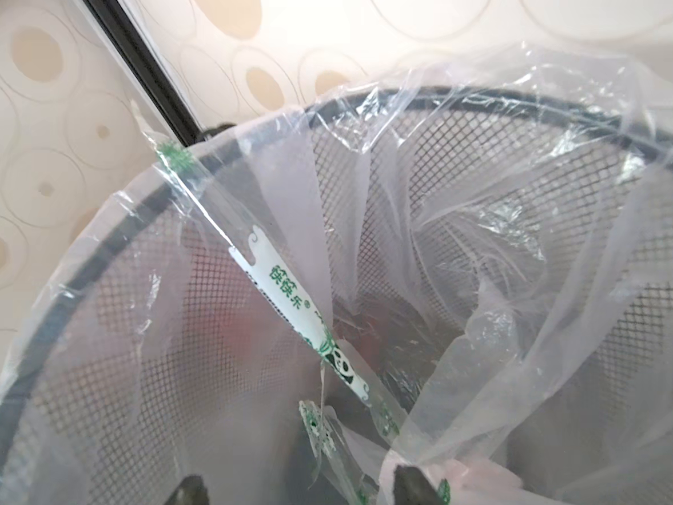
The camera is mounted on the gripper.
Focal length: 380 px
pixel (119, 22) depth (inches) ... 20
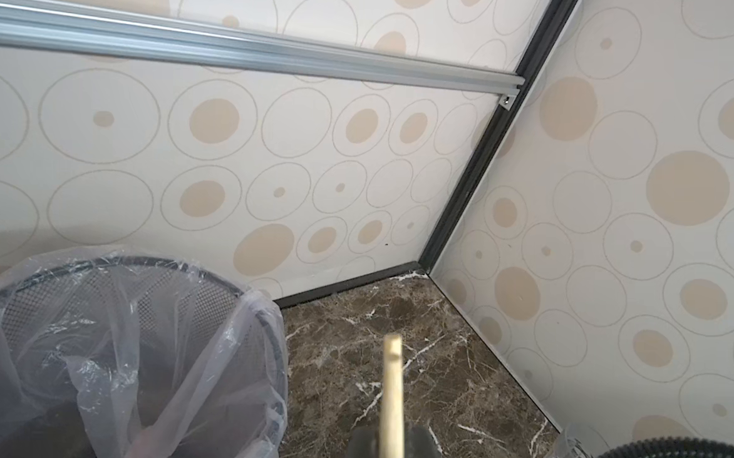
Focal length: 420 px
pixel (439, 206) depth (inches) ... 37
